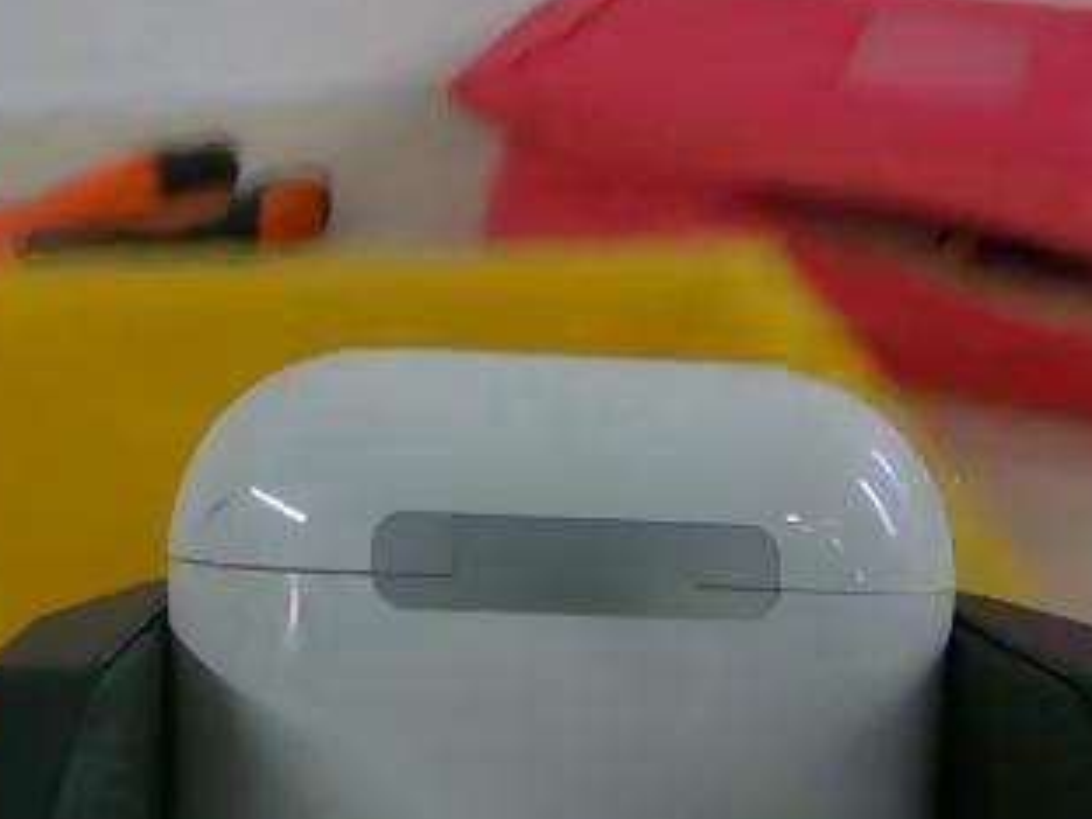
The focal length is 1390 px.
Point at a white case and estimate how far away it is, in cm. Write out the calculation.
Position in the image: (565, 642)
Edge pixels: (175, 672), (934, 705)
Span in the image = √((934 - 175)² + (705 - 672)²) = 760 px
Actual span ≈ 4.9 cm
Depth = focal length × actual span / span in the image = 1390 × 4.9 / 760 = 9.0 cm
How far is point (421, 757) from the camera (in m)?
0.085
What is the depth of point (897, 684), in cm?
8.6
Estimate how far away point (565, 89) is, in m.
0.360
